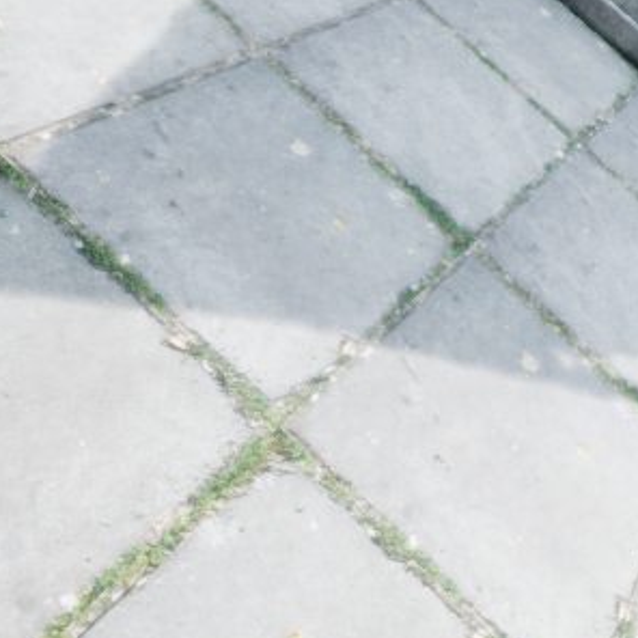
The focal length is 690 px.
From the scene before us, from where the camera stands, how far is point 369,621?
1.51m

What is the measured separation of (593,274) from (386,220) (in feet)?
2.75

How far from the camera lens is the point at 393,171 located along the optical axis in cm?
235

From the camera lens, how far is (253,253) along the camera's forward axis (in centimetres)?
194

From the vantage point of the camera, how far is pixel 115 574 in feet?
4.56

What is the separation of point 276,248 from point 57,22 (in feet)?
3.19

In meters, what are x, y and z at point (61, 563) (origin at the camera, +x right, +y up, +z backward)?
(-0.49, -0.47, -1.37)

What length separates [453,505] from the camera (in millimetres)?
1737

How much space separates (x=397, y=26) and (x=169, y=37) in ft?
3.38

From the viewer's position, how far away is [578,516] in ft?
6.09

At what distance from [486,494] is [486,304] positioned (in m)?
0.64

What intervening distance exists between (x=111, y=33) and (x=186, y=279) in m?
0.93

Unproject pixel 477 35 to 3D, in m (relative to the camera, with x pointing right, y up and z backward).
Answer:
(0.72, 1.28, -3.07)

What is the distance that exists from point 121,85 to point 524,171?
1492 millimetres

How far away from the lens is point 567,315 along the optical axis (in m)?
2.28

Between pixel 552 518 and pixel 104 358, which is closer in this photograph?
pixel 104 358

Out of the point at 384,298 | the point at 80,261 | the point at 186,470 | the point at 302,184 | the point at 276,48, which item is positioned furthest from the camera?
the point at 276,48

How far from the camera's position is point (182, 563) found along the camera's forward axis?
56.8 inches

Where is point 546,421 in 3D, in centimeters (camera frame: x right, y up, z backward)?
(68, -30, -200)

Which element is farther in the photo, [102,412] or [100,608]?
[102,412]

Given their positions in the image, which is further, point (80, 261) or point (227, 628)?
point (80, 261)

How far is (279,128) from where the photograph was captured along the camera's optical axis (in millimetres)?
2259

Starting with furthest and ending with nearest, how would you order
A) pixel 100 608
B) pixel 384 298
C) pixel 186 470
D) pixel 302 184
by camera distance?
pixel 302 184 → pixel 384 298 → pixel 186 470 → pixel 100 608
